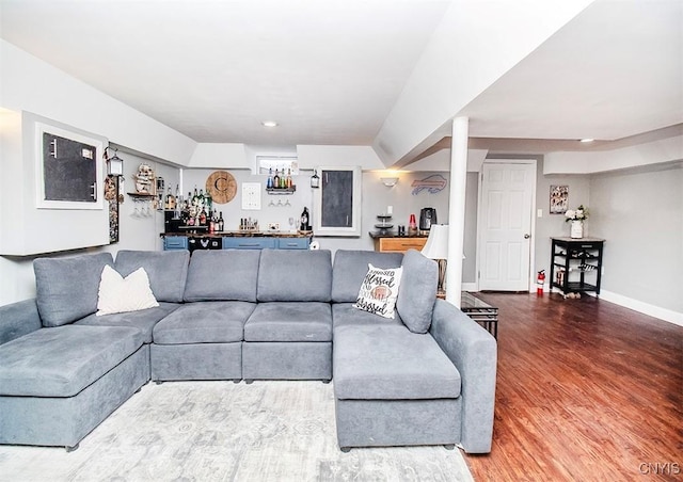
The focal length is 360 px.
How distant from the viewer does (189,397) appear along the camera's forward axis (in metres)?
2.51

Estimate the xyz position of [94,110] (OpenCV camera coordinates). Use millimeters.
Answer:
(-2257, -1194, 3291)

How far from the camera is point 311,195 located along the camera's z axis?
6.11 meters

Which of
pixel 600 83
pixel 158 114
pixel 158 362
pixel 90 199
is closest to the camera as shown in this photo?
pixel 600 83

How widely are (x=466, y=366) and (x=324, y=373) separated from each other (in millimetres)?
1198

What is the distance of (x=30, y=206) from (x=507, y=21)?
3271mm

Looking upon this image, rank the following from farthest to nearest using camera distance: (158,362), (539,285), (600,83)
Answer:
1. (539,285)
2. (158,362)
3. (600,83)

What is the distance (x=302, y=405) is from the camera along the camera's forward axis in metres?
2.42

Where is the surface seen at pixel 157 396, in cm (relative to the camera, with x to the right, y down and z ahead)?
(-129, 108, 252)

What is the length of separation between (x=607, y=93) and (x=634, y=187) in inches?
148

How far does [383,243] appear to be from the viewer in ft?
17.7

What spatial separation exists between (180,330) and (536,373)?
9.34ft

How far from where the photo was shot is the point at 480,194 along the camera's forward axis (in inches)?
233

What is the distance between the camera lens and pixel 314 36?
224cm

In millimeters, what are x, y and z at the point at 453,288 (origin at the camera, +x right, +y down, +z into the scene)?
(877, 373, 2832)

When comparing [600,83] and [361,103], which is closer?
[600,83]

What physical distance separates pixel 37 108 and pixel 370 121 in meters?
3.04

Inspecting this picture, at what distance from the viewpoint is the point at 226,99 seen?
11.5ft

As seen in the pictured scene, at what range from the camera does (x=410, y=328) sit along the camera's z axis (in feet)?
8.25

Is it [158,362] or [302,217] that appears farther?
[302,217]

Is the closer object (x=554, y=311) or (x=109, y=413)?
(x=109, y=413)

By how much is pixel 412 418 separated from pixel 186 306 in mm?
2079

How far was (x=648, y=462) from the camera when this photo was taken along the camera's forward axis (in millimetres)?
1918
